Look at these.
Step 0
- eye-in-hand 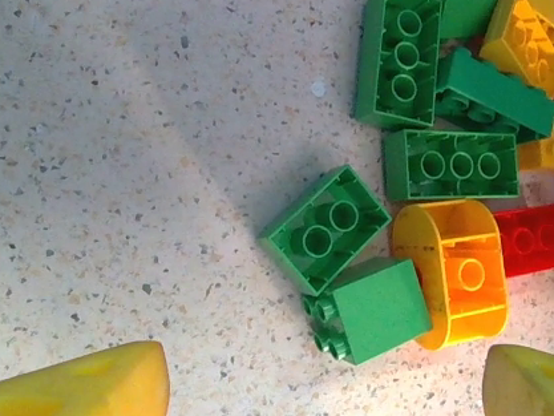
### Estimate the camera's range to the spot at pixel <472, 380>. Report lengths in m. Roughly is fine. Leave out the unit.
0.25

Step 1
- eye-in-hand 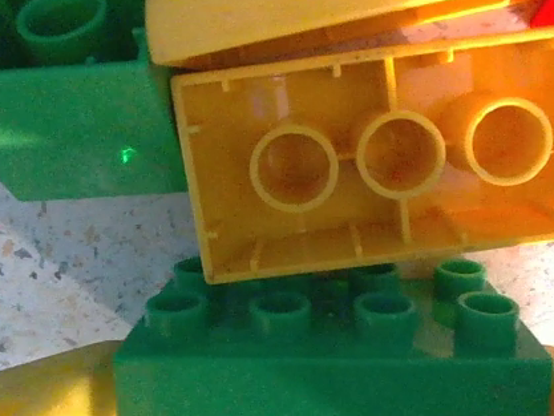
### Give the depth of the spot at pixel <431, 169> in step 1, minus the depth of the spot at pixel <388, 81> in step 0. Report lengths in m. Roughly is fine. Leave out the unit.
-0.16

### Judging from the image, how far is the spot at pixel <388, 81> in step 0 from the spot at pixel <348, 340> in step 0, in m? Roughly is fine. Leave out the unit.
0.12

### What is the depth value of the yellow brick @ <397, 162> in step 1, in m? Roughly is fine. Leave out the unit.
0.08

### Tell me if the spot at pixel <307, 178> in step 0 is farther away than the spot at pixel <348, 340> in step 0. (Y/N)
Y

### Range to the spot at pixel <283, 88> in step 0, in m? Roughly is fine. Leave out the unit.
0.24

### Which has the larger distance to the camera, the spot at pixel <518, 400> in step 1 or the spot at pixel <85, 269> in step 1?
spot at pixel <85, 269> in step 1

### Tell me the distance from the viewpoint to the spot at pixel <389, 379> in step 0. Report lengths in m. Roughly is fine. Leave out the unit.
0.24

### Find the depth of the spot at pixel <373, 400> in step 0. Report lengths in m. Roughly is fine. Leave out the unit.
0.24

